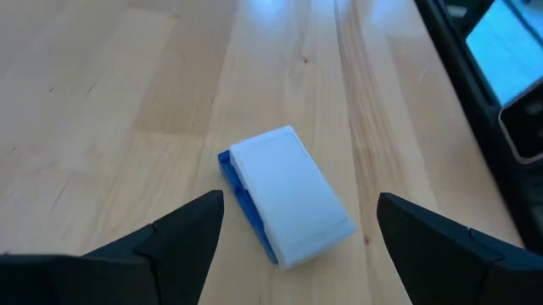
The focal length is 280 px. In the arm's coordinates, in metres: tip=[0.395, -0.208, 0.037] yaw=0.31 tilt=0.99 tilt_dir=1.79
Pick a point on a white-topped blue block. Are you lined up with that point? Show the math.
White-topped blue block: at (308, 224)
Where the gripper would land, going straight down: (294, 213)
Gap right in the picture ≈ 0.006 m
Gap up in the picture ≈ -0.005 m
Picture right, in the arm's axes = (cos(yaw), sin(yaw)) = (cos(0.31), sin(0.31)) = (0.952, 0.305)
Picture up, in the arm's axes = (-sin(yaw), cos(yaw)) = (-0.305, 0.952)
Move = gap right × picture right + gap up × picture up = 0.006 × (0.952, 0.305) + (-0.005) × (-0.305, 0.952) = (0.007, -0.003) m
Goal = tip + move = (0.395, -0.208) + (0.007, -0.003) = (0.402, -0.211) m
Length of the move = √(0.007² + (-0.003)²) = 0.008 m
Lined up (within 0.02 m)? 0.008 < 0.02, so yes
